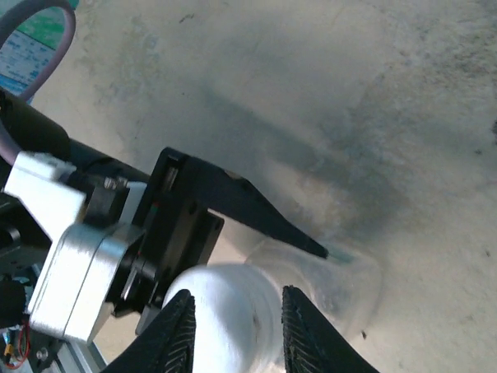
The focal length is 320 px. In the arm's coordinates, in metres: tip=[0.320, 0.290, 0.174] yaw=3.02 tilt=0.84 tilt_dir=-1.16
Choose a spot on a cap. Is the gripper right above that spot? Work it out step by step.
Cap: pixel (225, 328)
Where the gripper would land: (252, 302)
Gap right in the image ≈ -0.004 m
Gap up in the image ≈ -0.007 m
Image right, in the arm's axes = (cos(yaw), sin(yaw)) = (cos(3.02), sin(3.02)) = (-0.993, 0.121)
Image up, in the arm's axes = (-sin(yaw), cos(yaw)) = (-0.121, -0.993)
Move = gap right × image right + gap up × image up = -0.004 × (-0.993, 0.121) + (-0.007) × (-0.121, -0.993) = (0.005, 0.006) m
Goal = tip + move = (0.320, 0.290) + (0.005, 0.006) = (0.325, 0.296) m
Length of the move = √(0.005² + 0.006²) = 0.008 m
Lined up (within 0.02 m)? 0.008 < 0.02, so yes
